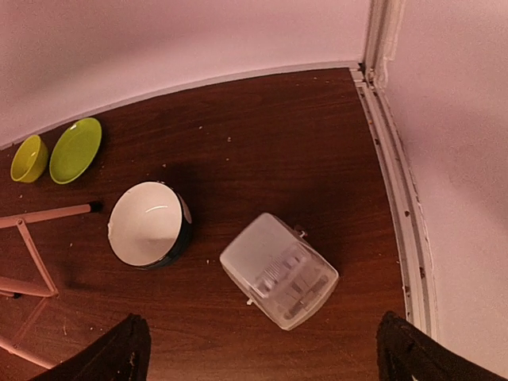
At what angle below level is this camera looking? 65°
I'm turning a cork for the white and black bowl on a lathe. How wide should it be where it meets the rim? 10 cm
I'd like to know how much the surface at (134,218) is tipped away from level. 60°
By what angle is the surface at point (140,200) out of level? 57°
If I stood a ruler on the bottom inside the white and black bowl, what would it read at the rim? 5 cm
